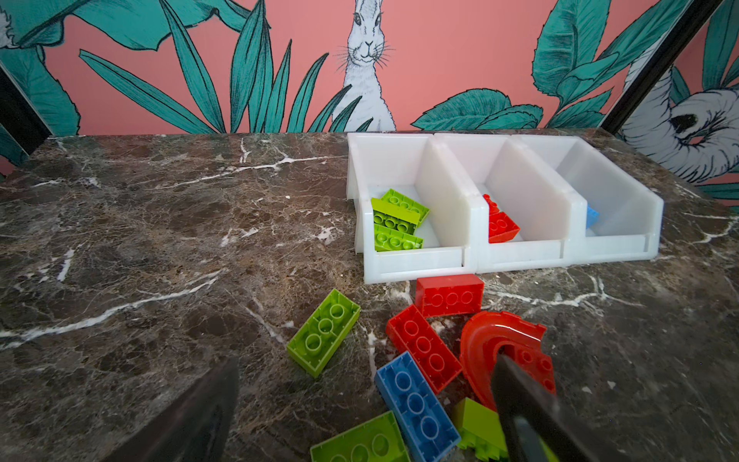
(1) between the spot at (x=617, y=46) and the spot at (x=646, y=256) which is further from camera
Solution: Of the spot at (x=617, y=46) and the spot at (x=646, y=256), the one farther from the camera is the spot at (x=617, y=46).
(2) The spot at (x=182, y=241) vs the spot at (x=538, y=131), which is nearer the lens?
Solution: Out of the spot at (x=182, y=241) and the spot at (x=538, y=131), closest to the camera is the spot at (x=182, y=241).
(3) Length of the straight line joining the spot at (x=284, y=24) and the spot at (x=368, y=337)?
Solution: The distance separating the spot at (x=284, y=24) and the spot at (x=368, y=337) is roughly 44.1cm.
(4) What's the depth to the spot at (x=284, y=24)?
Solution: Seen from the camera, the spot at (x=284, y=24) lies at a depth of 40.6cm.
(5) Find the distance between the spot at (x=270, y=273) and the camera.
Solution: From the lens, the spot at (x=270, y=273) is about 28.1cm away.
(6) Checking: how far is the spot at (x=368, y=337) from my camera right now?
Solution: The spot at (x=368, y=337) is at a depth of 24.6cm.
